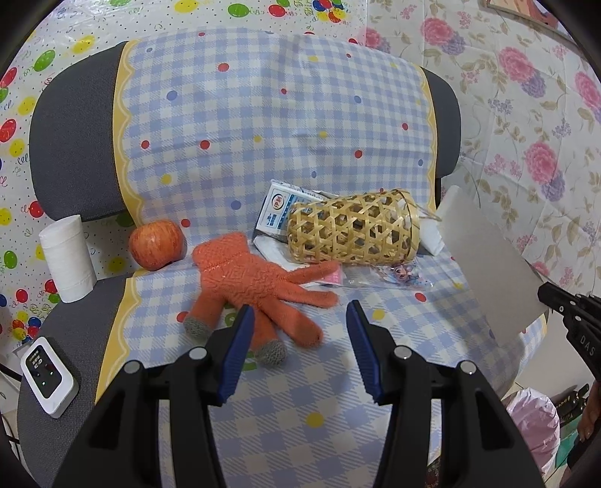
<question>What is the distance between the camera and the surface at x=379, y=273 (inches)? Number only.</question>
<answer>10.3</answer>
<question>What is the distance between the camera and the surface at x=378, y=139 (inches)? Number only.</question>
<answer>14.1</answer>
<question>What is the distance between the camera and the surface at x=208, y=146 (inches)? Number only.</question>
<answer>10.3</answer>
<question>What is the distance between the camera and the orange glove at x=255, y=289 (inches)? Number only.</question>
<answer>8.9</answer>
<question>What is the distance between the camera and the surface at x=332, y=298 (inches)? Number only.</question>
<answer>8.6</answer>
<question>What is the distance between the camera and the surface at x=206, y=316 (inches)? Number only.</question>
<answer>7.7</answer>
